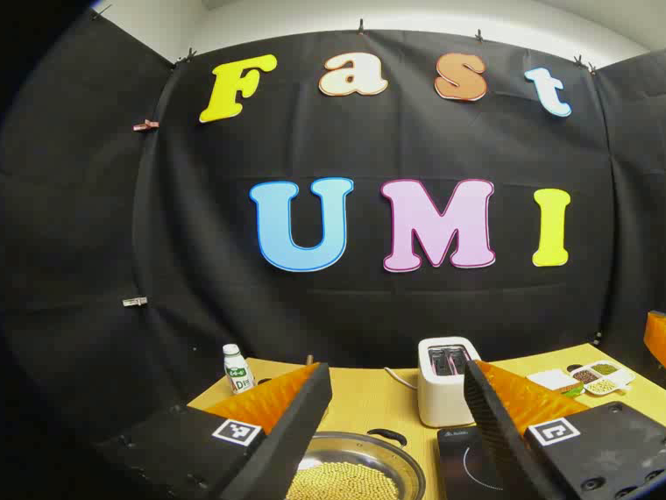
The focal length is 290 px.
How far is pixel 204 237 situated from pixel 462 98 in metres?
1.036

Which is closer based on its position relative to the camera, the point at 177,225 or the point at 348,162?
the point at 348,162

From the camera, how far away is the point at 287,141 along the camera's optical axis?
86.7cm

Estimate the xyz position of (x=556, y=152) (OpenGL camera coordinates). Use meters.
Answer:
(0.747, 0.388, -0.693)

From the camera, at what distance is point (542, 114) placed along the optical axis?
68.9cm

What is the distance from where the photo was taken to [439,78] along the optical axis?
0.759m

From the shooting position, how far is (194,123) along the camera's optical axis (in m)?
0.925

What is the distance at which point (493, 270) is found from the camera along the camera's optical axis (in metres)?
0.783

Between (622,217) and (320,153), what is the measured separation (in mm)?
1129

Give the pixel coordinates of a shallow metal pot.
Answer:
(407, 464)

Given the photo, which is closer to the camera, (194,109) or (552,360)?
(552,360)

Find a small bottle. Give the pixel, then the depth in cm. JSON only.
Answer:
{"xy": [237, 369], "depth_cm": 56.5}

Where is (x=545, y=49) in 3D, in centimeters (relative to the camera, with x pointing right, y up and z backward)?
(82.3, 99.2, -63.9)

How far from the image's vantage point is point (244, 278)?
92.8 cm

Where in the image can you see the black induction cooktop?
(470,478)

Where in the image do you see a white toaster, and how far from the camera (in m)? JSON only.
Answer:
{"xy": [446, 381], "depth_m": 0.426}

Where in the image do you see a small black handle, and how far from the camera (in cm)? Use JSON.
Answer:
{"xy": [387, 434], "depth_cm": 45.9}

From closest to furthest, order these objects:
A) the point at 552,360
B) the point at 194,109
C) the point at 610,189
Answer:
the point at 552,360
the point at 610,189
the point at 194,109

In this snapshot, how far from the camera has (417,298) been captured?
0.838m

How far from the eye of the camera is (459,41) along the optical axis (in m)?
0.715

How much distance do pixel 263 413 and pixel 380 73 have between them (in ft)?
3.413

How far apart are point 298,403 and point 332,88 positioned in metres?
0.999
